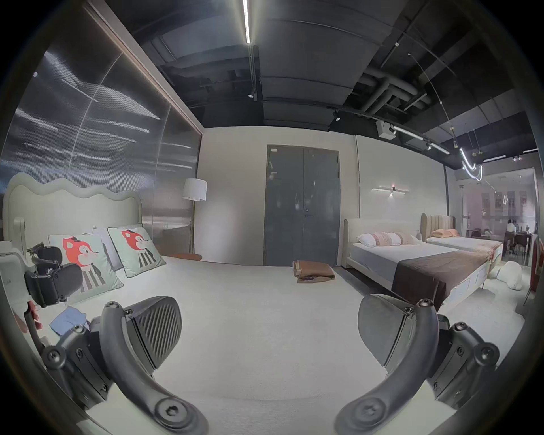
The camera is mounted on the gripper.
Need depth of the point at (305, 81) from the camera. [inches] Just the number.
64.5
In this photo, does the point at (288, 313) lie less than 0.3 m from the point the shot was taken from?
no
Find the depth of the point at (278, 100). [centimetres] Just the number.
212.1
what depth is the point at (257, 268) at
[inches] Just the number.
50.1
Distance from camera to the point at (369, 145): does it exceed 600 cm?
no
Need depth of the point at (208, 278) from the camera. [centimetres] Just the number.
99.6
